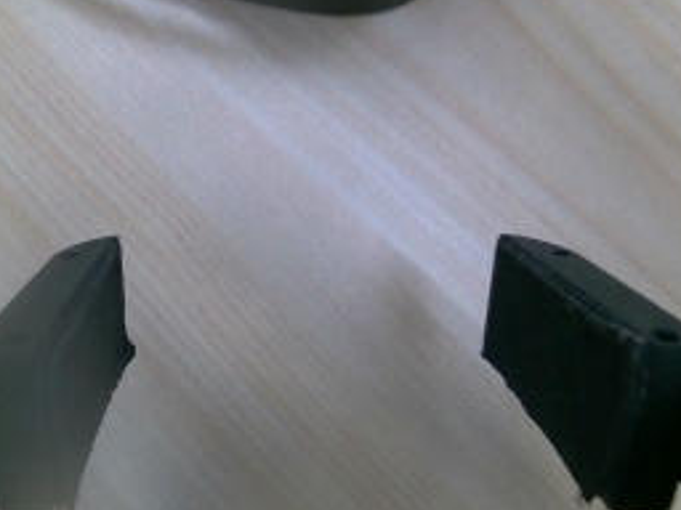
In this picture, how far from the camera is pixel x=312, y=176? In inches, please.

approximately 5.3 in

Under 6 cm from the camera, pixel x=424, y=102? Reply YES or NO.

NO

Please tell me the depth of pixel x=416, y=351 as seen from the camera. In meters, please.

approximately 0.136 m

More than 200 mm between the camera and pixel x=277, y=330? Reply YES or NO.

NO

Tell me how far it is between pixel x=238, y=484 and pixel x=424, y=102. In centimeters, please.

approximately 9.9 cm

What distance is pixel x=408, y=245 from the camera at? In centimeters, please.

approximately 13.7 cm

